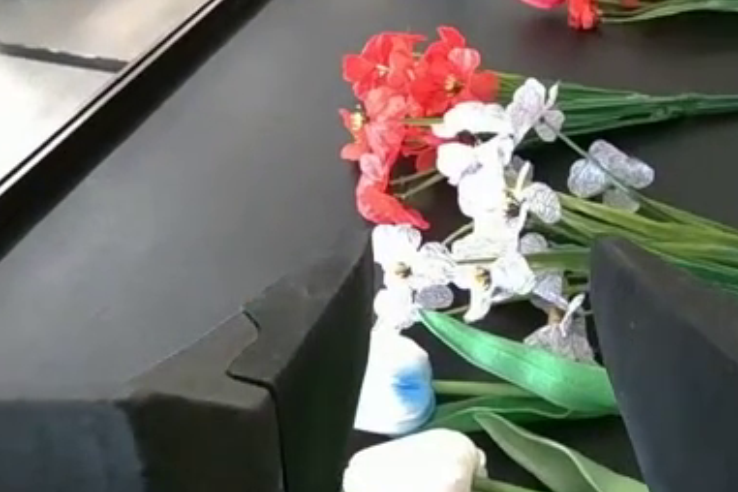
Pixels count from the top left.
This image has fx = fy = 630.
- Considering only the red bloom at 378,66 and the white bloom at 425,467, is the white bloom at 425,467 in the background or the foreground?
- The foreground.
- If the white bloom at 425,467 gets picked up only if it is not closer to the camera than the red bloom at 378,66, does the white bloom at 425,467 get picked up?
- No.
